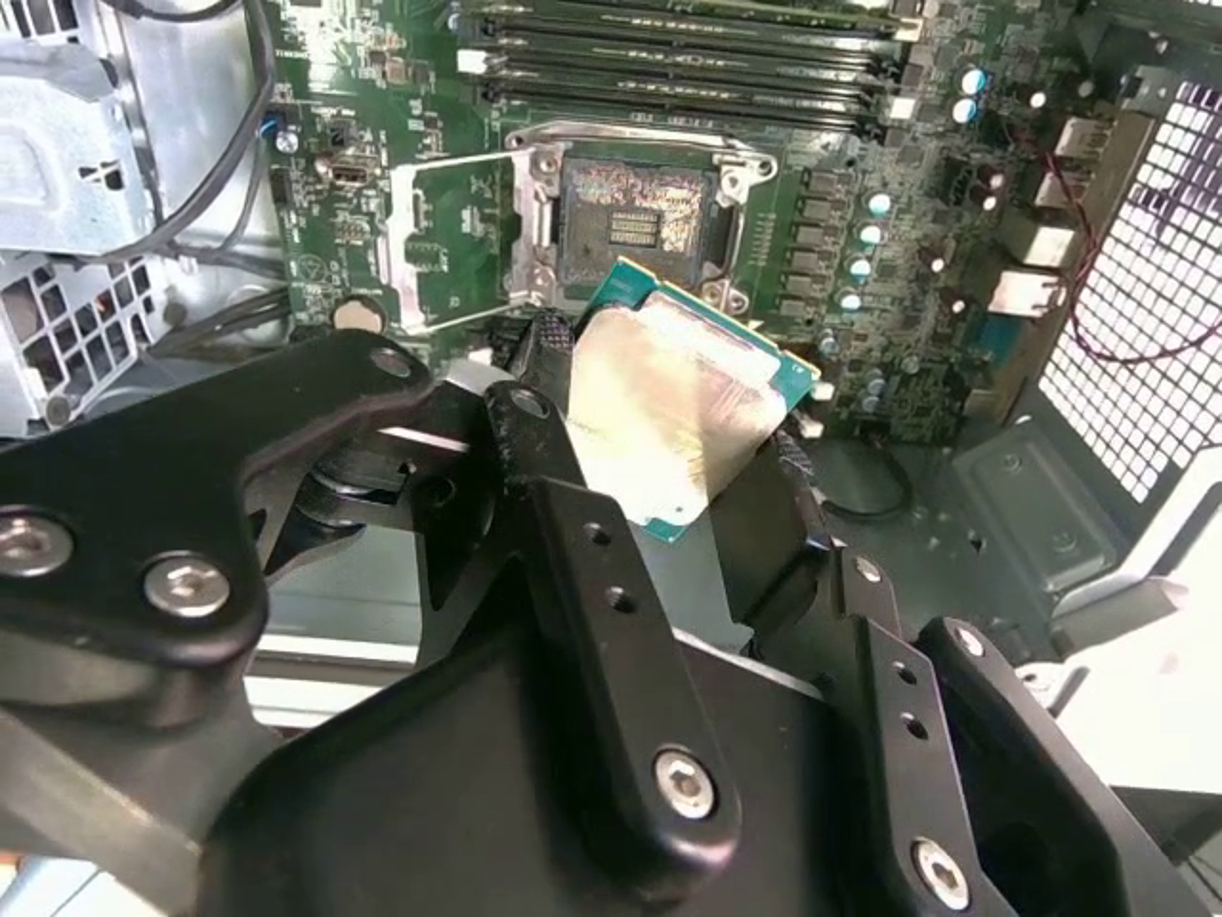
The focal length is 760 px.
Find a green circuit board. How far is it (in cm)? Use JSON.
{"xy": [837, 94], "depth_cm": 26.8}
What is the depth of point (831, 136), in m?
0.279
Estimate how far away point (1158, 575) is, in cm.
22.5
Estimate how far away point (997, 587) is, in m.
0.264
